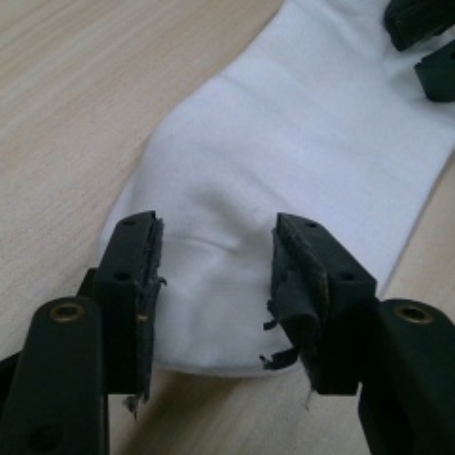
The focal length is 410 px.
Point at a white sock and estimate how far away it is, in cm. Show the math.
Location: (308, 137)
Opposite edges: (181, 104), (397, 255)
Size in the image = sqrt((397 - 181)^2 + (255 - 104)^2) = 264 px
True size: about 8.5 cm
Depth = focal length * true size / size in the image = 410 * 8.5 / 264 = 13.2 cm
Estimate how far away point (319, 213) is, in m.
0.122
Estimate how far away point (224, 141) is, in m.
0.125
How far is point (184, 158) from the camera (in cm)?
11.6
